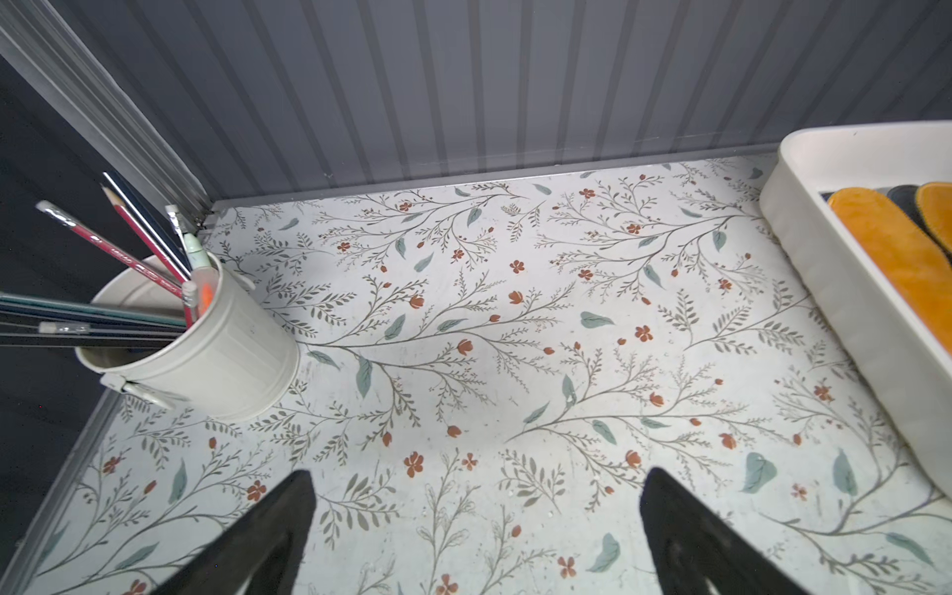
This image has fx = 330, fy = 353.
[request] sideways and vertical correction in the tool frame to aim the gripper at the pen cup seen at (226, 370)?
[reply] To line the gripper up with the pen cup seen at (226, 370) in its own frame, it should move 191 mm to the left and 74 mm down.
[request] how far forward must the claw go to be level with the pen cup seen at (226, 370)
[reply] The gripper's remaining advance to be level with the pen cup seen at (226, 370) is 142 mm.
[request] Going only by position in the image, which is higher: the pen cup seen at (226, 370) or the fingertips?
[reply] The pen cup seen at (226, 370) is higher in the image.
